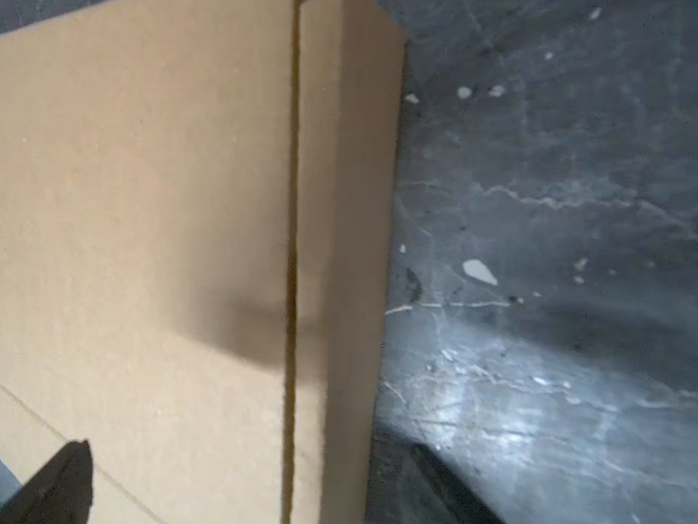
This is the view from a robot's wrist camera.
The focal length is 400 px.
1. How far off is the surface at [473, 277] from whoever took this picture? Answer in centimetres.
12.8 cm, roughly.
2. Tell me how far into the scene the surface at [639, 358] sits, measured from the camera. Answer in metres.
Looks like 0.118 m.
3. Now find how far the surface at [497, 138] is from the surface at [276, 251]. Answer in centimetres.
Just about 6.7 cm.
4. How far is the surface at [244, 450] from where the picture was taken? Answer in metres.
Maybe 0.109 m.
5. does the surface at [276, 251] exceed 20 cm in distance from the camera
no
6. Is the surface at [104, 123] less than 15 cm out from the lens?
yes
